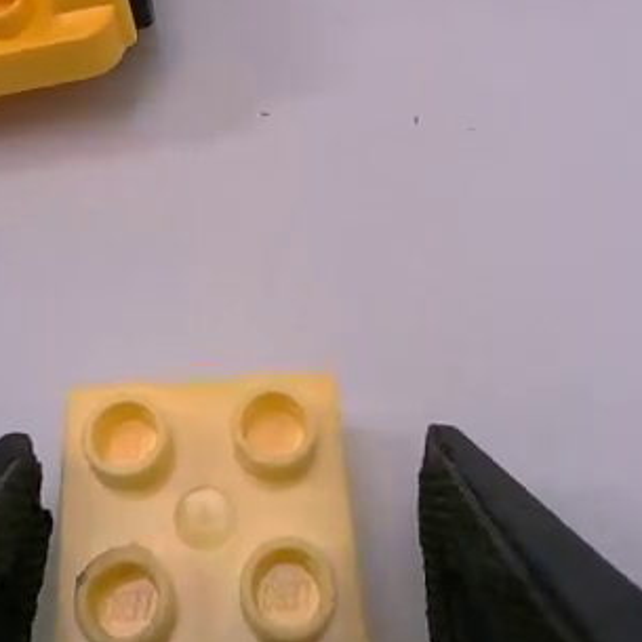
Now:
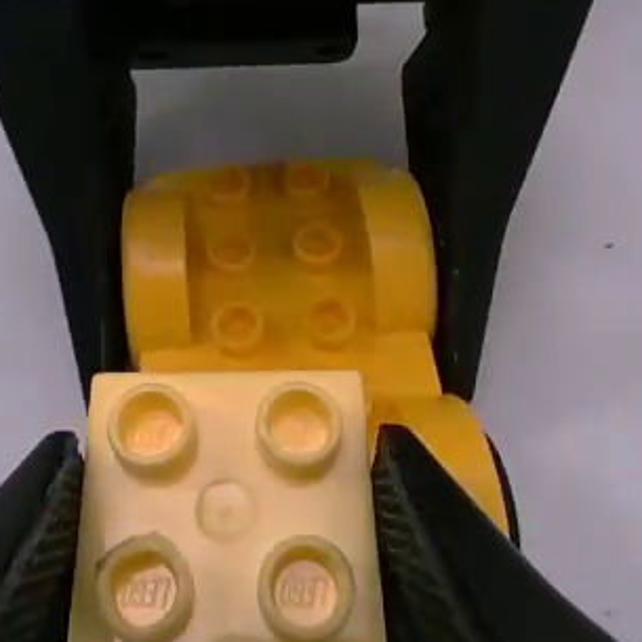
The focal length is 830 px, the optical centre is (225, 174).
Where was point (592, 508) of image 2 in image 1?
[452, 59]
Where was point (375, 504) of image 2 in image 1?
on the gripper
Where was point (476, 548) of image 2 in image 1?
on the gripper
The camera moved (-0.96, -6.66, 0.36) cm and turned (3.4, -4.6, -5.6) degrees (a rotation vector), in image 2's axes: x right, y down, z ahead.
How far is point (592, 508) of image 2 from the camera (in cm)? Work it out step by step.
In image 1: (452, 59)
Lens distortion: small
Corrected for the turn = (452, 59) rotated by (-3.4, 4.6, 5.6) degrees = (532, 133)
Shift in y = 133 - 508 = -375 px
Pixels from centre = 133 - 174 = -41 px
Depth = (focal length * move down - pixels from centre * move ahead) / shift = (830 * (-6.66) - (-41) * 0.36) / (-375) = (-5527.8 - (-14.76)) / (-375) = -5513.04 / (-375) = 14.7 cm
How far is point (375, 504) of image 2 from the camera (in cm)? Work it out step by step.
In image 1: it moves with the camera, so can't triangulate
Estimated depth ≈ 9.1 cm
